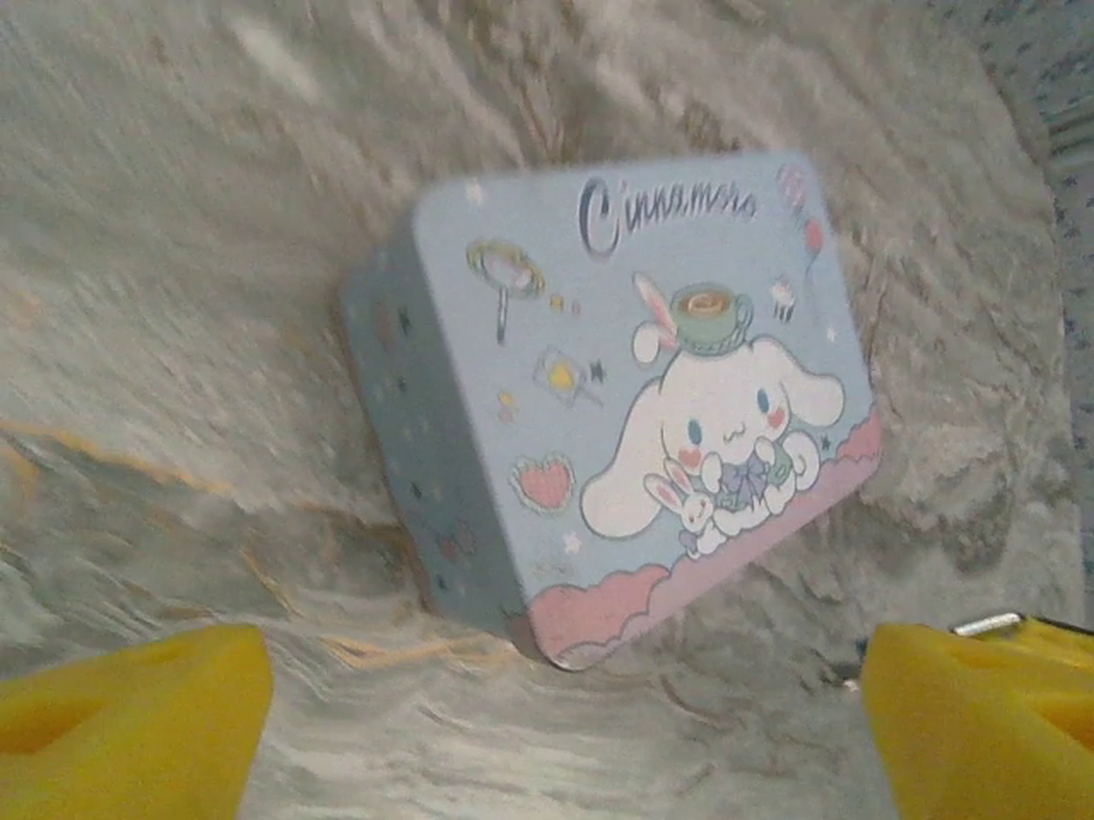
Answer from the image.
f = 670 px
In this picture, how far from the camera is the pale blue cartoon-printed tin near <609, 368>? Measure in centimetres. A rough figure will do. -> I'd estimate 19 cm.
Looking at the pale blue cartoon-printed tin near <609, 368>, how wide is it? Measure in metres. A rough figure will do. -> 0.13 m wide.
